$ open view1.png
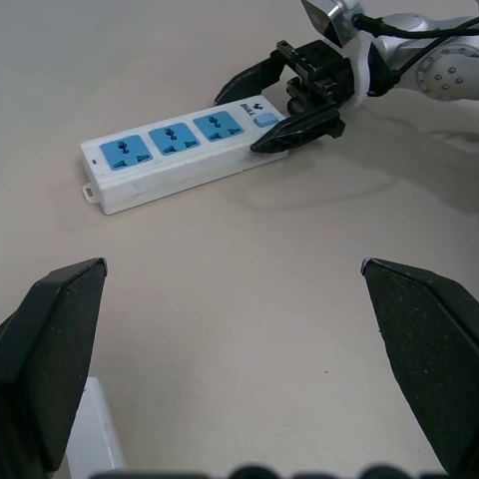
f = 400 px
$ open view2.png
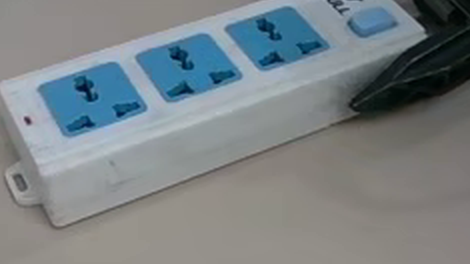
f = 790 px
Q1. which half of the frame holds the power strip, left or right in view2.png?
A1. left

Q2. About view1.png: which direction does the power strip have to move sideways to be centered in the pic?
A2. right

